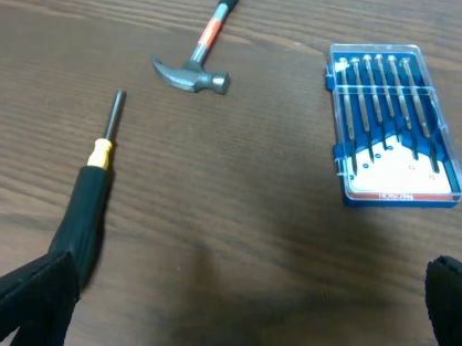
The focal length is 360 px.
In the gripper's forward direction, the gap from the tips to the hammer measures 191 mm.
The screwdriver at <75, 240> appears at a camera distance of 192 mm.
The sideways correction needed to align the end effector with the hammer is 48 mm left.
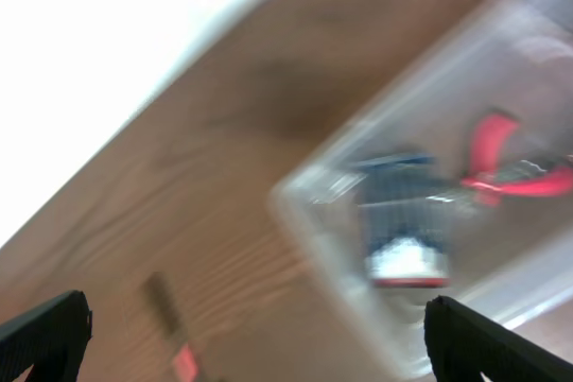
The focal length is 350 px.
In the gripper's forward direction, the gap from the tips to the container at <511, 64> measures 296 mm.
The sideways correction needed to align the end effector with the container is 257 mm right.
